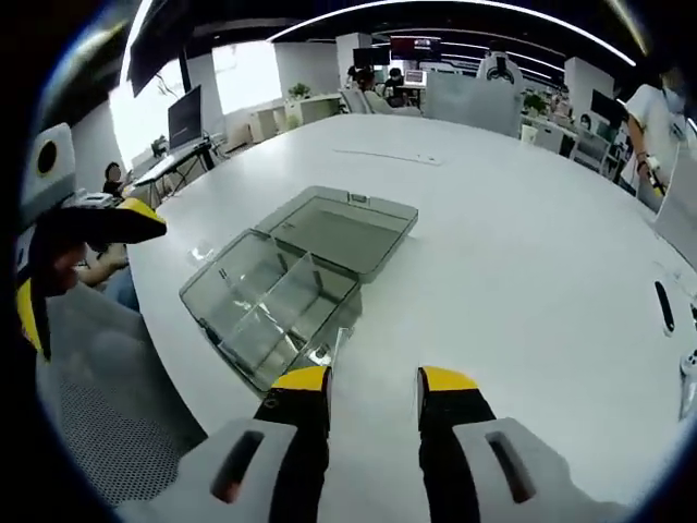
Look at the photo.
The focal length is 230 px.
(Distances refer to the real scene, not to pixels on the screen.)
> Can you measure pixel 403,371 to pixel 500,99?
Around 126.3 centimetres, point to point.
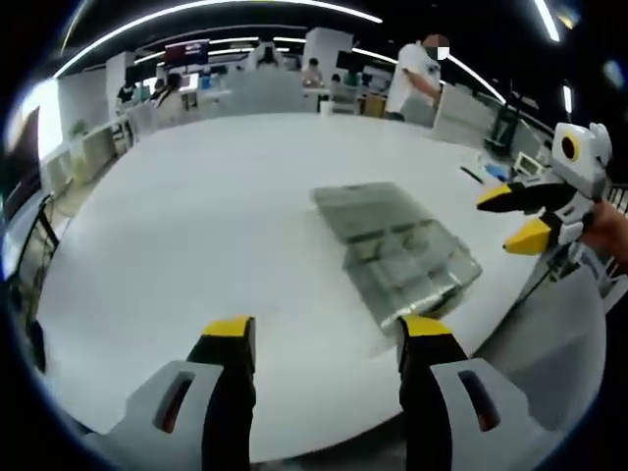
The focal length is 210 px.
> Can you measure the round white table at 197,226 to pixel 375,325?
Around 29.5 centimetres, point to point.
